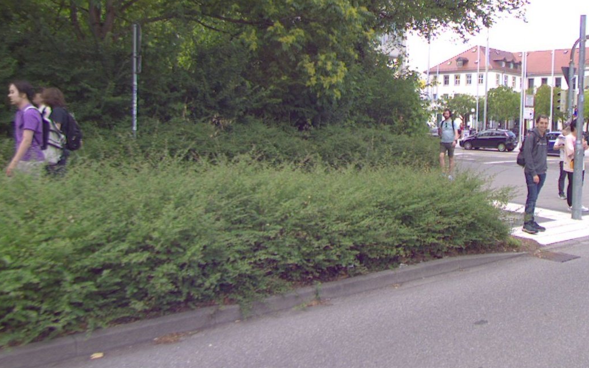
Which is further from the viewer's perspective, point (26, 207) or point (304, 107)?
point (304, 107)

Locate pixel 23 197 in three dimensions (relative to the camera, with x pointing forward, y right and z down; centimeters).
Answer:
(429, -192, 8)

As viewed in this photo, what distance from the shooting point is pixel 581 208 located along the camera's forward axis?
376 inches

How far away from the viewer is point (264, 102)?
13696 millimetres

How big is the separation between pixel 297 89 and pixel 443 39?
825 cm

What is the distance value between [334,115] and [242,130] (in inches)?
114

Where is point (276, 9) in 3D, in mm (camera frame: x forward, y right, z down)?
(13649, -442, -4082)

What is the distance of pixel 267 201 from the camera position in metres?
5.26

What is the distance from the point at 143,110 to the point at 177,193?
25.1ft

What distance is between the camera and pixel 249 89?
13129 mm

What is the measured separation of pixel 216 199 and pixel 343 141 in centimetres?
903

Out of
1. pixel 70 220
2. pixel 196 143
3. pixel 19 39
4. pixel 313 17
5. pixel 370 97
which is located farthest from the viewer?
pixel 370 97

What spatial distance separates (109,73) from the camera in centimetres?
1174

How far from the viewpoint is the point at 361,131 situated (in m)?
14.5

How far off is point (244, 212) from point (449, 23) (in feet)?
65.9

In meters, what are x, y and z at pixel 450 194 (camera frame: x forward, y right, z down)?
(6.57, 1.84, 0.13)

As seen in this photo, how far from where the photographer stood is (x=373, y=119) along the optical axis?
1699cm

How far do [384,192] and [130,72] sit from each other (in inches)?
282

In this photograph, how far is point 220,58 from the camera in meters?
13.1

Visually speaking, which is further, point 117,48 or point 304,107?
point 304,107

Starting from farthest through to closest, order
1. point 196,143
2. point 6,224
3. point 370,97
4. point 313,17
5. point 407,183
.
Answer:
point 370,97
point 313,17
point 196,143
point 407,183
point 6,224

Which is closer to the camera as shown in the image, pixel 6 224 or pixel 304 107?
pixel 6 224

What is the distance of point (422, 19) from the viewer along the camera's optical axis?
22773 millimetres
